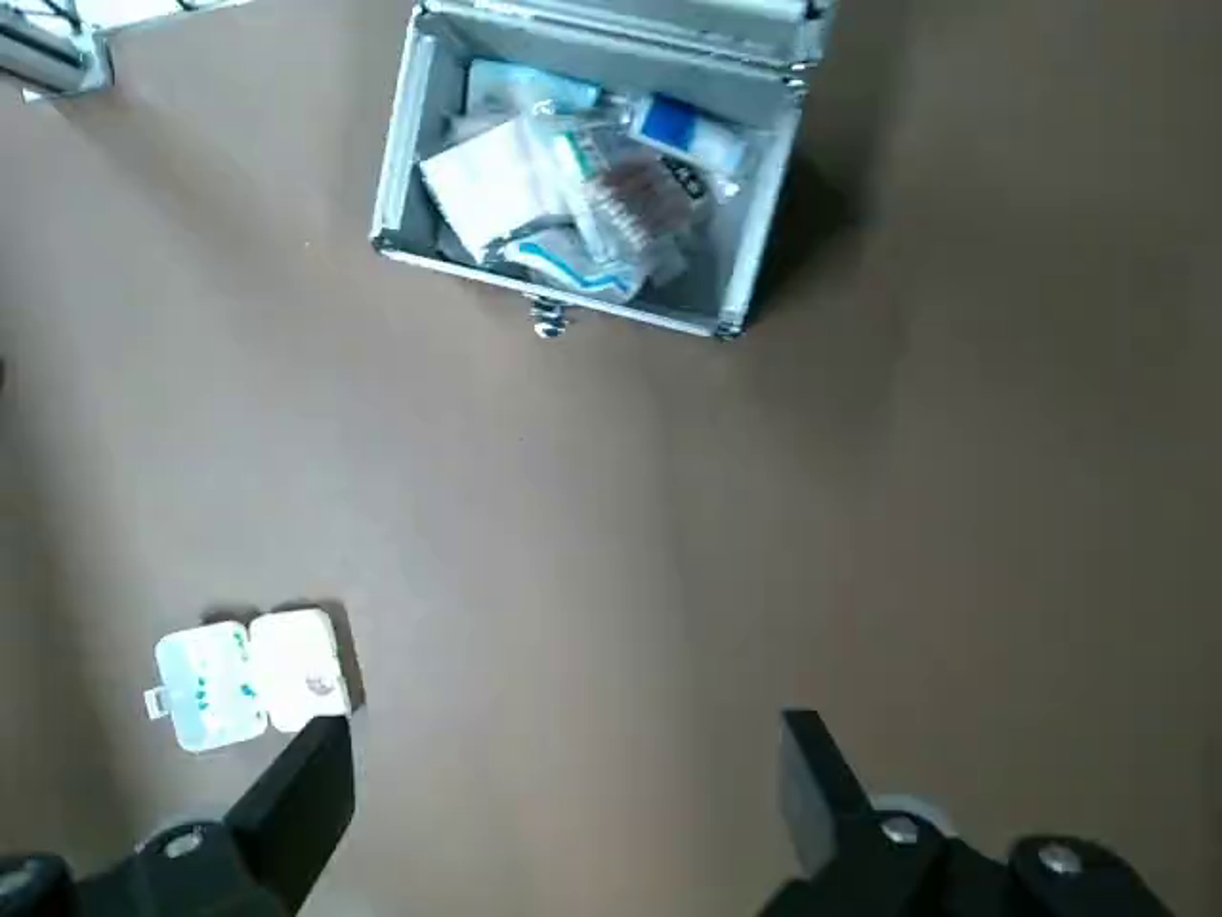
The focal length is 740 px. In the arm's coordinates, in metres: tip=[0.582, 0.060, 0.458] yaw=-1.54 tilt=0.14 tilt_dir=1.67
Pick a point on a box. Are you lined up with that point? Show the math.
Box: at (739, 58)
Where the gripper would land: (685, 459)
Error right in the picture ≈ 0.039 m
Error up in the picture ≈ 0.255 m
Picture right, in the arm's axes = (cos(yaw), sin(yaw)) = (cos(-1.54), sin(-1.54)) = (0.031, -1.000)
Picture up, in the arm's axes = (-sin(yaw), cos(yaw)) = (1.000, 0.031)
Move = error right × picture right + error up × picture up = 0.039 × (0.031, -1.000) + 0.255 × (1.000, 0.031) = (0.256, -0.031) m
Goal = tip + move = (0.582, 0.060) + (0.256, -0.031) = (0.838, 0.029) m
Distance to move = √(0.256² + (-0.031)²) = 0.258 m
Lined up (within 0.02 m)? 0.258 ≥ 0.02, so no
